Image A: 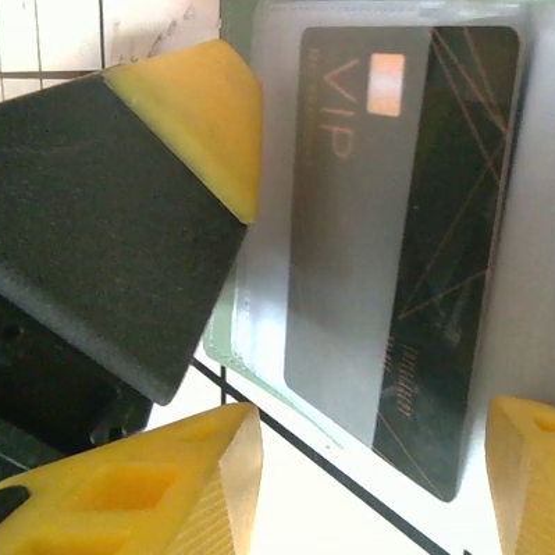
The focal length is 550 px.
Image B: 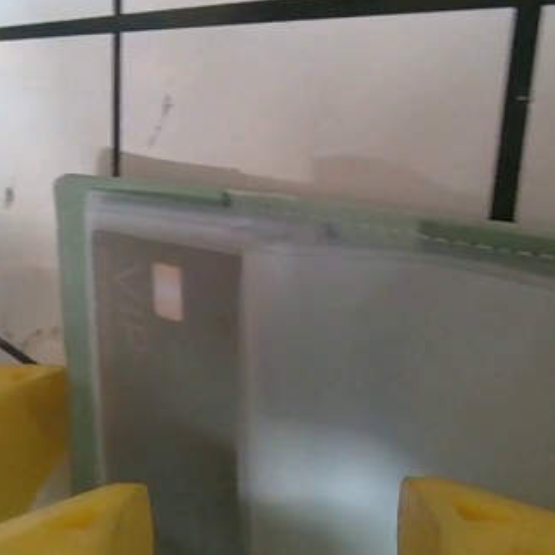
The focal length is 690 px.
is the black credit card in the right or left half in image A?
right
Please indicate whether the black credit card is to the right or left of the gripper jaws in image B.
left
